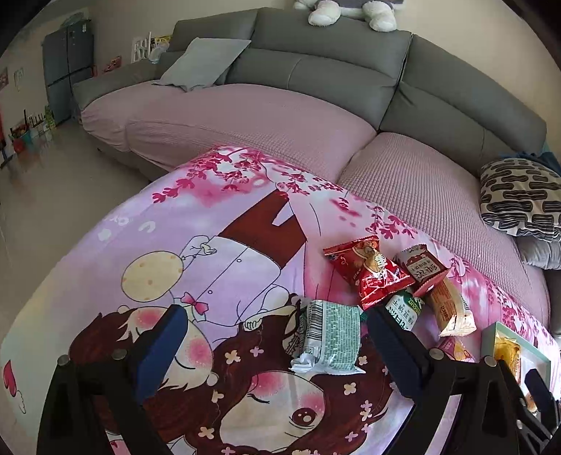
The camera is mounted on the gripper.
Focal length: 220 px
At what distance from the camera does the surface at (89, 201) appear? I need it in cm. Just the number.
96.0
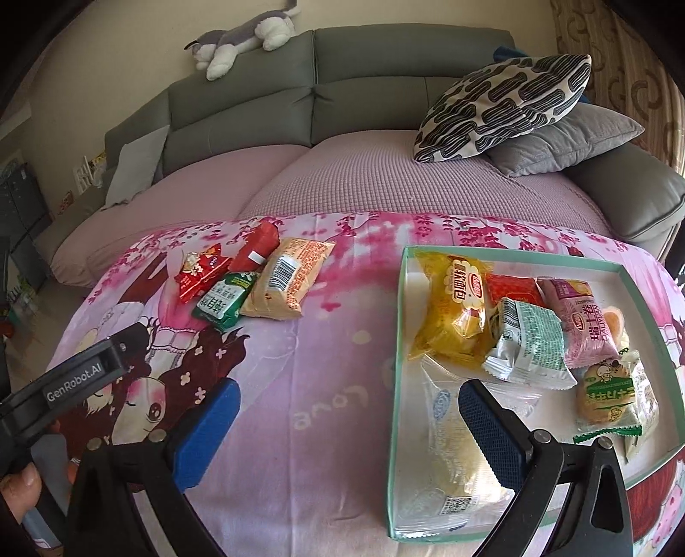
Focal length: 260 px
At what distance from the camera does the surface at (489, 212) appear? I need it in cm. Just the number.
32.4
